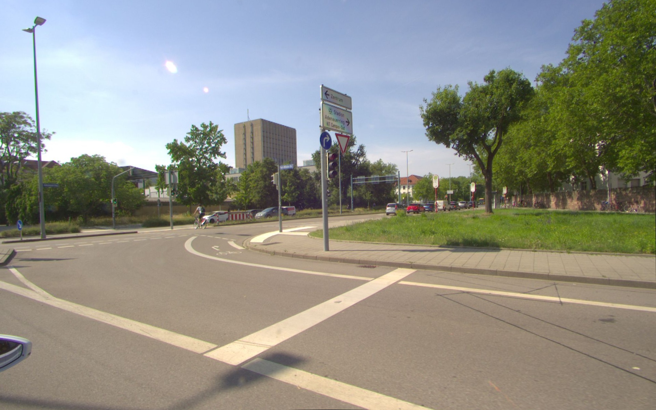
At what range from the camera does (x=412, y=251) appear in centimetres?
1051

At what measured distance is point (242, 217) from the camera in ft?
103

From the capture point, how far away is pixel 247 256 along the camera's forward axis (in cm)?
1125

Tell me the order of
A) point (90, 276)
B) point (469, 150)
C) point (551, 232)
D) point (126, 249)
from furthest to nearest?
point (469, 150) > point (126, 249) > point (551, 232) > point (90, 276)

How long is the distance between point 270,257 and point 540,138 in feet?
123

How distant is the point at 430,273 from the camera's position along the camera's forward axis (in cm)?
800

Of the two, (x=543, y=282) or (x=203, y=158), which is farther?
(x=203, y=158)

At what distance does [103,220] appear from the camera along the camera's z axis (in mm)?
41137

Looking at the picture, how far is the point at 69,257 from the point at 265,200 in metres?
56.3

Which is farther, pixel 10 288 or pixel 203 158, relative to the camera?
pixel 203 158

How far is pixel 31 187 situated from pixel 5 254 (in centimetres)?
3600

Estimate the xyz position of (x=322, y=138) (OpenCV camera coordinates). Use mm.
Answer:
(-203, -2289, 10982)

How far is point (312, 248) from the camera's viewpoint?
38.9 feet

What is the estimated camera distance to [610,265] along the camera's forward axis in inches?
305

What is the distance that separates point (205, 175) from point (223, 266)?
145 ft

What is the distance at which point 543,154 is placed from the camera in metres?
39.1

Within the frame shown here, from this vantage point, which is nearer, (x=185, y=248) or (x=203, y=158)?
(x=185, y=248)

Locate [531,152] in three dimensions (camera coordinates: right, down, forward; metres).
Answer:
(24.00, -6.62, 39.68)

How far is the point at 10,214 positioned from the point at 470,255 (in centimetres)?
6077

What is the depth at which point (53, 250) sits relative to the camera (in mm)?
12762

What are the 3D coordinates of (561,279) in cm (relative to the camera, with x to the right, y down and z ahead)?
(486, 138, 699)

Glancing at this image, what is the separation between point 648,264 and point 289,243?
1068 centimetres

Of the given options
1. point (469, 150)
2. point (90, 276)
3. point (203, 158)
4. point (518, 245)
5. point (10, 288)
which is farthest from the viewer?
point (203, 158)
